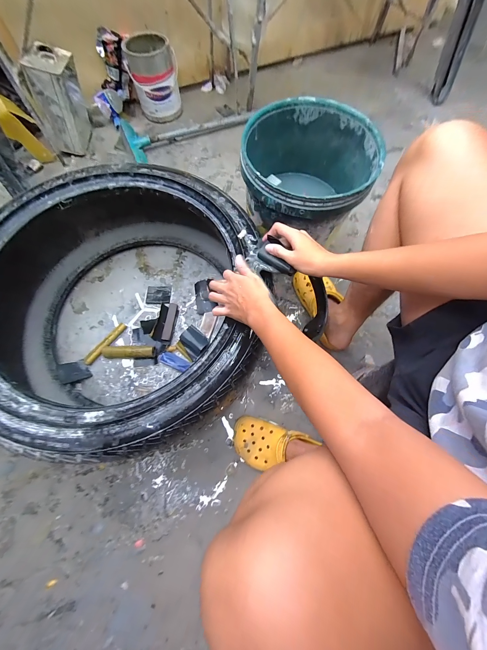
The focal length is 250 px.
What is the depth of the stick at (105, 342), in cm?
70.3
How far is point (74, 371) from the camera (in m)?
0.657
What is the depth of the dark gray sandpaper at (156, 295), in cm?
75.9
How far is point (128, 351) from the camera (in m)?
0.675
